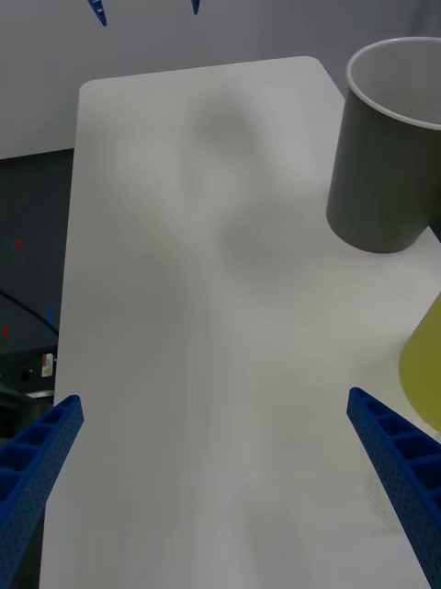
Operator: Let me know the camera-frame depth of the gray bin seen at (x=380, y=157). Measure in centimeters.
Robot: 42.9 centimeters
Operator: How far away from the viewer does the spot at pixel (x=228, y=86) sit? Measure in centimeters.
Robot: 85.8 centimeters
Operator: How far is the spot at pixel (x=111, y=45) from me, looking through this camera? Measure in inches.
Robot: 60.6 inches
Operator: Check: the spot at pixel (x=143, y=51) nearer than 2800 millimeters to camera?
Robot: Yes
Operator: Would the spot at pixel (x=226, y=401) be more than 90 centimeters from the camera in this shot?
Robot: No
